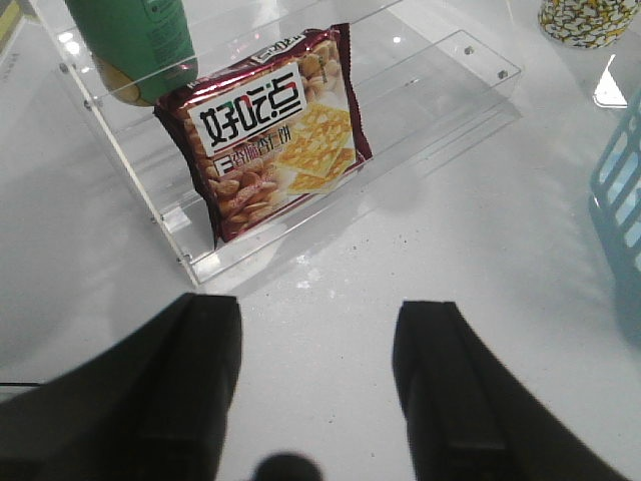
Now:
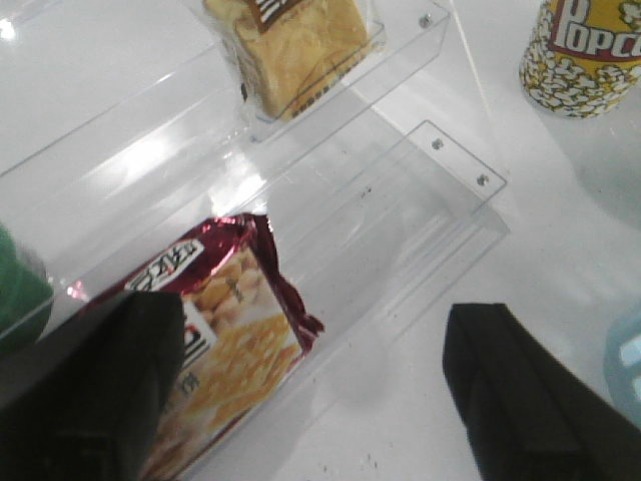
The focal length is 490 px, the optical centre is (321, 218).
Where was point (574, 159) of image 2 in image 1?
[577, 74]
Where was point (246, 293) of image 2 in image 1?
[329, 78]
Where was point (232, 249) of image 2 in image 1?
[325, 35]
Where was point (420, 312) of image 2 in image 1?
[446, 159]
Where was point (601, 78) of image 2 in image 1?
[600, 7]
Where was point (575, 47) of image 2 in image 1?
out of view
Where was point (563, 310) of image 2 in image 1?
[558, 165]
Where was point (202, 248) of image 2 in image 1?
[304, 36]
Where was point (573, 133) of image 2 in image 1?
[578, 58]
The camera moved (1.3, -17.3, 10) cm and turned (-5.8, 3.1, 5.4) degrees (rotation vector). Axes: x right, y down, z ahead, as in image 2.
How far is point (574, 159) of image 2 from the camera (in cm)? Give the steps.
Match in image 1: (577, 74)
Lens distortion: small
Corrected for the turn = (577, 74) rotated by (5.8, -3.1, -5.4) degrees = (536, 0)
Shift in y = 0 - 159 = -159 px
Pixels from centre = 0 - 218 = -218 px
Depth = (focal length × move down - pixels from centre × move ahead) / shift = (490 × (-17.3) - (-218) × 10) / (-159) = (-8477 - (-2180)) / (-159) = -6297 / (-159) = 39.6 cm
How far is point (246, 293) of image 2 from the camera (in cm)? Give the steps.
Match in image 1: (329, 78)
Lens distortion: small
Corrected for the turn = (329, 78) rotated by (5.8, -3.1, -5.4) degrees = (286, 24)
Shift in y = 24 - 293 = -269 px
Pixels from centre = 24 - 218 = -194 px
Depth = (focal length × move down - pixels from centre × move ahead) / shift = (490 × (-17.3) - (-194) × 10) / (-269) = (-8477 - (-1940)) / (-269) = -6537 / (-269) = 24.3 cm
